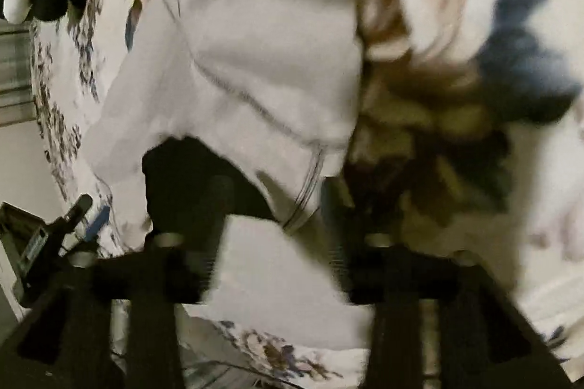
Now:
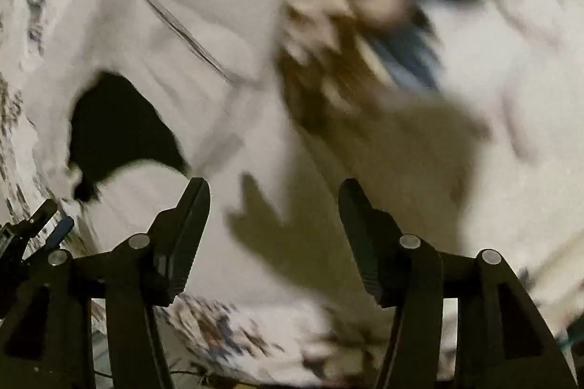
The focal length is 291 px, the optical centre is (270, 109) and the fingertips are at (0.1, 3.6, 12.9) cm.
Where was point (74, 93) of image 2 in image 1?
[139, 153]
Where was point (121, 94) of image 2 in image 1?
[193, 155]
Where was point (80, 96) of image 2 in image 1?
[147, 159]
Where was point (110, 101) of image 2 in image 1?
[180, 161]
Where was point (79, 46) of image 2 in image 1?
[137, 113]
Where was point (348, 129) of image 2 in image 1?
[417, 232]
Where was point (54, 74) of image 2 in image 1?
[115, 135]
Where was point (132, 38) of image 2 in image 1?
[193, 106]
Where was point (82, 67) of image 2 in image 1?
[143, 132]
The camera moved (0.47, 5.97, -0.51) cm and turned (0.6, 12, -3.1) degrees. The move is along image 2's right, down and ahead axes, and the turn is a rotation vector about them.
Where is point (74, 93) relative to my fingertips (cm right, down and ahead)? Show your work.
Match in image 1: (139, 153)
Lens distortion: too large to triangulate
Estimated depth ≈ 23.6 cm
Right of the camera ≈ -19.1 cm
Down from the camera ≈ -1.5 cm
Offset = (right, down, depth) - fingertips = (-19.1, -1.5, 23.6) - (0.1, 3.6, 12.9) = (-19.2, -5.1, 10.7) cm
Would closing now pinch that exact spot? no
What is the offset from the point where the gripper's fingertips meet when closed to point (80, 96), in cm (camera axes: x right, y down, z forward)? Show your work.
Match in image 1: (147, 159)
Lens distortion: too large to triangulate
Estimated depth ≈ 23.5 cm
Right of the camera ≈ -18.2 cm
Down from the camera ≈ -1.2 cm
Offset = (right, down, depth) - fingertips = (-18.2, -1.2, 23.5) - (0.1, 3.6, 12.9) = (-18.3, -4.8, 10.6) cm
Would closing now pinch that exact spot? no
